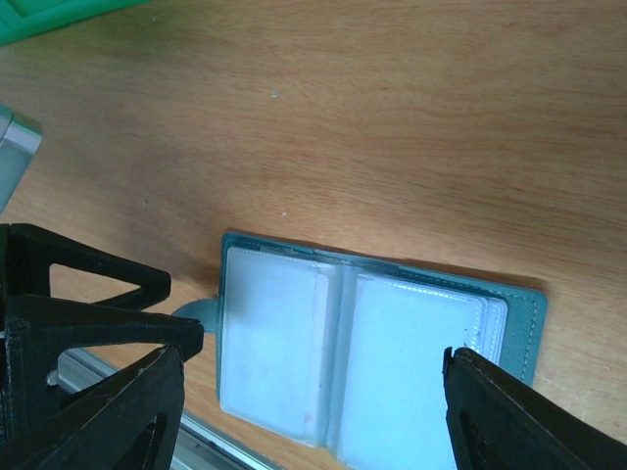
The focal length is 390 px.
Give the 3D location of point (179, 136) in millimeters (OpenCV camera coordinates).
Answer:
(-77, -57, 227)

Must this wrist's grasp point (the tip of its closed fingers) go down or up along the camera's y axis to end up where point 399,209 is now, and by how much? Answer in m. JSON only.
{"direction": "up", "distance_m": 0.044}

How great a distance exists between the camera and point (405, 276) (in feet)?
0.56

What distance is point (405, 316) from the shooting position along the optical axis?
164mm

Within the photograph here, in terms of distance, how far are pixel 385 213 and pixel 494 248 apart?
4.7 centimetres

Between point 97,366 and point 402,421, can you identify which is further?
point 97,366

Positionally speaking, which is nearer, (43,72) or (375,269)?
(375,269)

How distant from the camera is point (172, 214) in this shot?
0.774 feet

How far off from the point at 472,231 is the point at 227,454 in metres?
0.21

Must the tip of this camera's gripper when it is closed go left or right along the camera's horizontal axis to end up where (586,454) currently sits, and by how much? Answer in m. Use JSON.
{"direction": "right", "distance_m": 0.037}

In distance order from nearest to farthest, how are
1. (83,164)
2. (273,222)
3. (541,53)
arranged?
1. (541,53)
2. (273,222)
3. (83,164)

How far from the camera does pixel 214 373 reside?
0.767 ft

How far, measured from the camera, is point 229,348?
0.21 m

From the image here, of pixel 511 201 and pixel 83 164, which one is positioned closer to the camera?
pixel 511 201

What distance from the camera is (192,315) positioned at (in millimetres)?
214

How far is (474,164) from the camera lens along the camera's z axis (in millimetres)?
156

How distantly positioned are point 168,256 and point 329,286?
0.12 metres

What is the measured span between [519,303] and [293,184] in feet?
0.37

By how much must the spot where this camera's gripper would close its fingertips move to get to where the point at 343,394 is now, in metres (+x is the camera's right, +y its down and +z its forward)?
(0.015, 0.043, 0.087)

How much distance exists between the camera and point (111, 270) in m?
0.20

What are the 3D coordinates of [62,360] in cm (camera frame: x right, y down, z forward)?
(-20.4, 10.6, 31.3)

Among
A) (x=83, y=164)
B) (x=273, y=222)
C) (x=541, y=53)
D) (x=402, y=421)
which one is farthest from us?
(x=83, y=164)

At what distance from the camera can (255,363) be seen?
204mm

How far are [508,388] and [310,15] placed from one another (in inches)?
6.94

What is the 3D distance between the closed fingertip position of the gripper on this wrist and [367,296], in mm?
79

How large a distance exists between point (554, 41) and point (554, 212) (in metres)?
0.06

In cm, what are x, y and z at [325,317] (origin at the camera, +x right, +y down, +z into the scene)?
(0.7, 4.1, 18.4)
